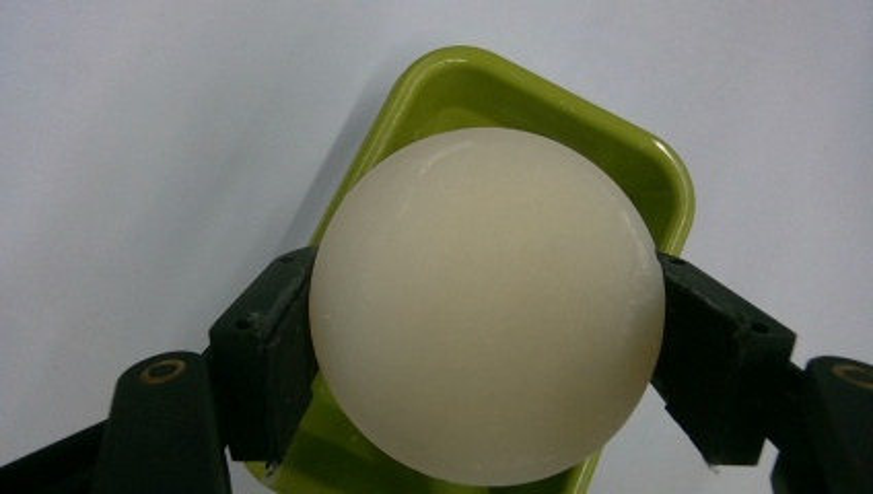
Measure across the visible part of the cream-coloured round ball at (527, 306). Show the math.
Physical size ≈ 6.2 cm
Edge pixels: (311, 306), (664, 306)
Size in pixels = 664 - 311 = 353 px
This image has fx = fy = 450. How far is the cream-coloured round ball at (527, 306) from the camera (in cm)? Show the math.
Distance from the camera = focal length × physical size / size in pixels = 450 × 6.2 / 353 = 7.9 cm
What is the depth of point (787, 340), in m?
0.065
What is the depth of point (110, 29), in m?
0.151
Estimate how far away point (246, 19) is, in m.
0.157
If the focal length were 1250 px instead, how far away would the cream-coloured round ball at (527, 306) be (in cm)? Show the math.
Distance from the camera = focal length × physical size / size in pixels = 1250 × 6.2 / 353 = 22.0 cm
